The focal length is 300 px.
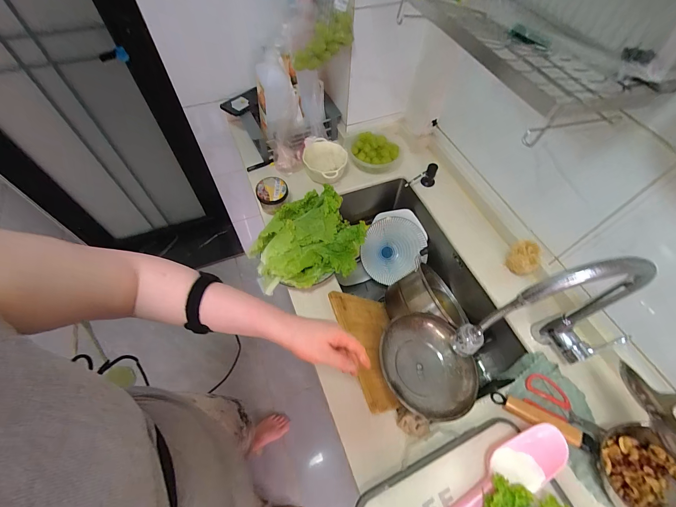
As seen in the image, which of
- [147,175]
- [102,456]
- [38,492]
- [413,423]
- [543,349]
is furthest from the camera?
[147,175]

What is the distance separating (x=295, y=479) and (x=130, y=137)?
1.510m

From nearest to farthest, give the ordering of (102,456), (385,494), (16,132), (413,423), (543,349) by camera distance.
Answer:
(102,456), (385,494), (413,423), (543,349), (16,132)

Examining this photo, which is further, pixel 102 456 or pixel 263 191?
pixel 263 191

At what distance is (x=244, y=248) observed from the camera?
5.513ft

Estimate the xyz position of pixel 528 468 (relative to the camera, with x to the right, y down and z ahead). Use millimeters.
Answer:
(316, 356, 502)

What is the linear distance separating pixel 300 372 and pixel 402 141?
111.7 cm

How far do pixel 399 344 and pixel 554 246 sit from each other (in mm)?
531

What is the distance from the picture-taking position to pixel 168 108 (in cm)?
99.6

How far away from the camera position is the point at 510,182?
2.879ft

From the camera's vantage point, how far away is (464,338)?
1.868ft

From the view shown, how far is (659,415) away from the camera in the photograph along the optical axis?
0.451 metres

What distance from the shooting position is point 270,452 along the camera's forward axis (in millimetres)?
1257

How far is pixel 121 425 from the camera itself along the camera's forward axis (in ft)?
0.834

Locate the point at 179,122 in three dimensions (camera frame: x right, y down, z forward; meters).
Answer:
(-0.542, -0.448, 1.035)

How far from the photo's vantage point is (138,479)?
0.804 feet

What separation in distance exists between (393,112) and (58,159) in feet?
4.170

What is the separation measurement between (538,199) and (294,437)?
127.2 centimetres

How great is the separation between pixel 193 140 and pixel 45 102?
43.8cm

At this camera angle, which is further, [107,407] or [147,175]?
[147,175]

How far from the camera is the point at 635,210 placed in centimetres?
53.2

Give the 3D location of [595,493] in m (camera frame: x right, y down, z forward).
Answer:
(0.454, 0.424, 0.534)

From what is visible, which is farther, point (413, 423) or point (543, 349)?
point (543, 349)
